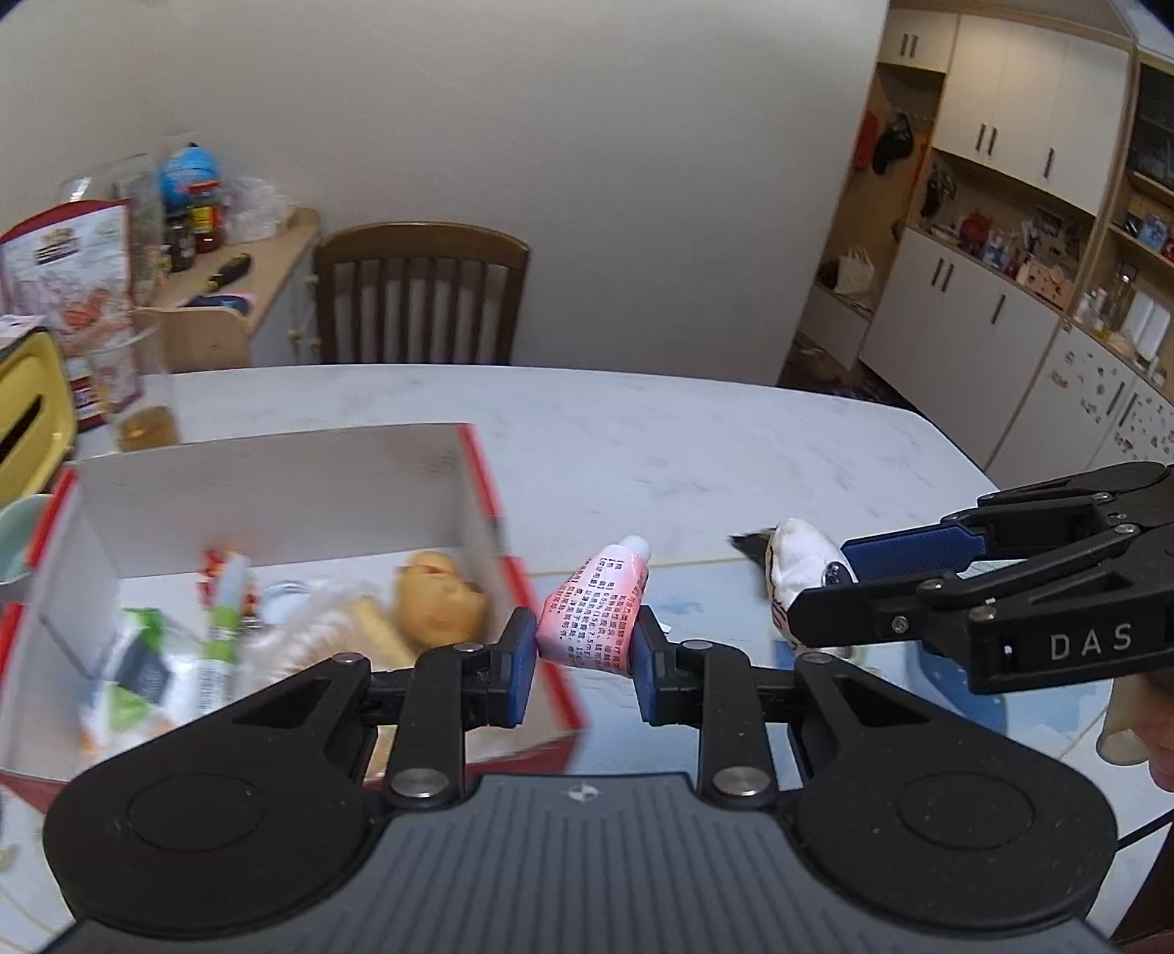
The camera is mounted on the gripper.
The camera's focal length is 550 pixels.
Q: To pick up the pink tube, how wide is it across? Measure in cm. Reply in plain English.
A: The physical width of the pink tube comes out to 2.4 cm.
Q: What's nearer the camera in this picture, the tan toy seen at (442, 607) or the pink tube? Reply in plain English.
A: Of the tan toy seen at (442, 607) and the pink tube, nearest the camera position is the pink tube.
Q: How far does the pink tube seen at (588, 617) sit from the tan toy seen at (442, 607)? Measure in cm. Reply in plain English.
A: The real-world distance between the tan toy seen at (442, 607) and the pink tube seen at (588, 617) is approximately 16.6 cm.
